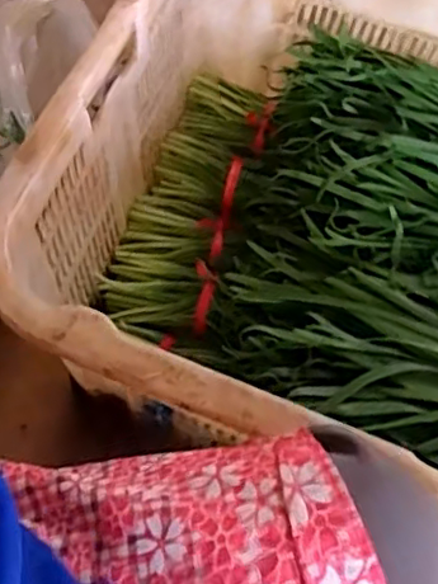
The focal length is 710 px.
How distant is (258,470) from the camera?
1.255ft

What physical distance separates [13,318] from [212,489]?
0.596 ft

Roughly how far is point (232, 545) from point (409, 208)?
1.396ft

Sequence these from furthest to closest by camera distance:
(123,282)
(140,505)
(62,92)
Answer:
(123,282), (62,92), (140,505)

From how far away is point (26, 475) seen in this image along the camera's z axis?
0.392 metres

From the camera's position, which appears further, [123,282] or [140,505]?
[123,282]

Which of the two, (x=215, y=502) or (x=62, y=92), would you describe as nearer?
(x=215, y=502)

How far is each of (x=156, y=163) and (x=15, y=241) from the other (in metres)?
0.357

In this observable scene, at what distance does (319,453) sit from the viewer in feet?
1.278

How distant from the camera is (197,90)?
84.6 centimetres

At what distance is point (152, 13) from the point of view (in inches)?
24.44

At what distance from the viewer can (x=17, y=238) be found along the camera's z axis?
0.507 metres

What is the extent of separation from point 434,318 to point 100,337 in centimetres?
32.6

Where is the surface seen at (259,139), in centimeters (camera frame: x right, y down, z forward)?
(4.7, -18.1, 82.2)

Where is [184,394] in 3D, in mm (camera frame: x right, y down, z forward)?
(-23, 59, 465)

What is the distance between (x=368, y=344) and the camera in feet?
2.095

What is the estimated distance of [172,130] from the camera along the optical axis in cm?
83.9

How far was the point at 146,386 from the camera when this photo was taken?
18.42 inches

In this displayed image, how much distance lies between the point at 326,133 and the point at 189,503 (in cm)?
44.3

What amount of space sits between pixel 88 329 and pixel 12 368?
0.297 m

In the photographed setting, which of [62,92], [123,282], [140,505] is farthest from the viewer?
[123,282]

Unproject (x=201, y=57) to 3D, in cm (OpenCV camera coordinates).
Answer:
(-2.1, -27.9, 81.2)
